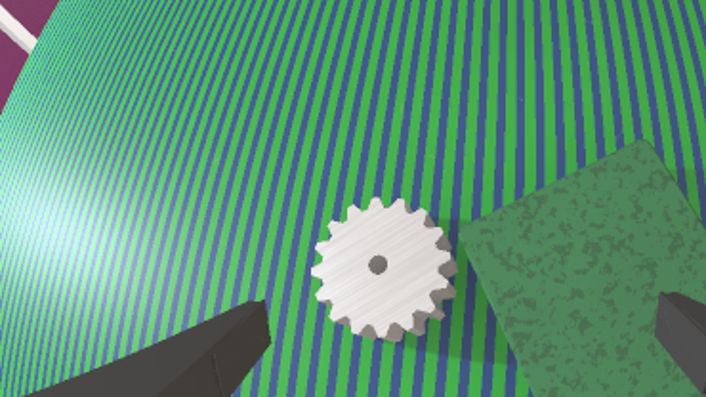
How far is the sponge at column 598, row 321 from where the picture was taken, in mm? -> About 131mm.
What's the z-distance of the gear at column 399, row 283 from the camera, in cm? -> About 16.4cm.
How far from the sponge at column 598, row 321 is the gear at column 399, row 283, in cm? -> About 6.6cm.
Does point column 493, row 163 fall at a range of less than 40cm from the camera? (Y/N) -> Y.
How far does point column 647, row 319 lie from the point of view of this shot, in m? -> About 0.125m.
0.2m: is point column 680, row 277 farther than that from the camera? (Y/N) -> N.
